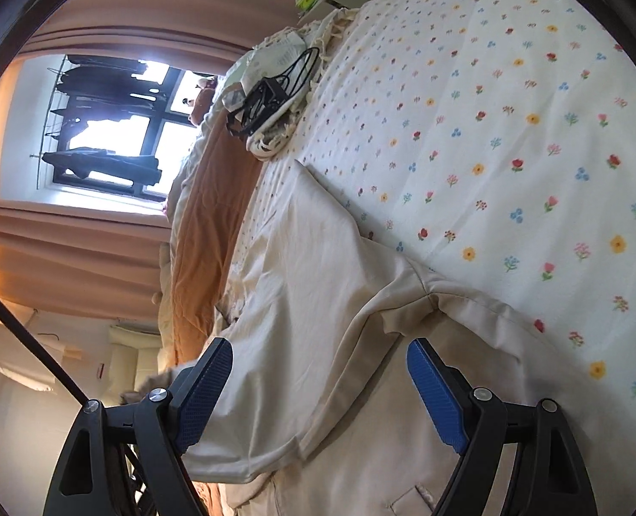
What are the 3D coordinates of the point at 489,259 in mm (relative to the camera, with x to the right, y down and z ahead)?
(78, 0, 107)

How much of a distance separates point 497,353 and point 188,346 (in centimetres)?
87.7

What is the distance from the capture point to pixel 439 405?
0.07 metres

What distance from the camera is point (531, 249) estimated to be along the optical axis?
0.09 m

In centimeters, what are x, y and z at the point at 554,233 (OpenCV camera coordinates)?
(9.6, -1.2, 8.0)

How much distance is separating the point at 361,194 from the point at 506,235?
12.7cm

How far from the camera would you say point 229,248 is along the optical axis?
655 mm

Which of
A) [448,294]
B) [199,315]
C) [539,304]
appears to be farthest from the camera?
[199,315]

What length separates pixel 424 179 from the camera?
0.507 ft

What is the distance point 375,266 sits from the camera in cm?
15.9

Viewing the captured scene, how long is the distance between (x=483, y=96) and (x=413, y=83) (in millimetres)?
76

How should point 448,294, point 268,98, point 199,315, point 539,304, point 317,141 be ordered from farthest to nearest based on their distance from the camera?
point 199,315 > point 268,98 > point 317,141 > point 448,294 > point 539,304

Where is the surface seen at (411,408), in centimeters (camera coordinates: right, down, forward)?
(5.0, 8.0, 12.3)

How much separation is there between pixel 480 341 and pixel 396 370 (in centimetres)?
5.6

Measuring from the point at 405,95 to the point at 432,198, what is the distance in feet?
0.34

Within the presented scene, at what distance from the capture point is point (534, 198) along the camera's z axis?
0.09 metres

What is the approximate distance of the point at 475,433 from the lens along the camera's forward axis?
5.1 centimetres

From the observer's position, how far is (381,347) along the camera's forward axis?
0.15 meters

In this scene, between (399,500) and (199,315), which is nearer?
(399,500)

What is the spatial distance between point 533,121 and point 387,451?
0.20 meters

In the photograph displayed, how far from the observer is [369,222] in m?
0.20

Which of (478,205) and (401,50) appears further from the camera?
(401,50)

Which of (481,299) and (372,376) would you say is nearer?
(481,299)
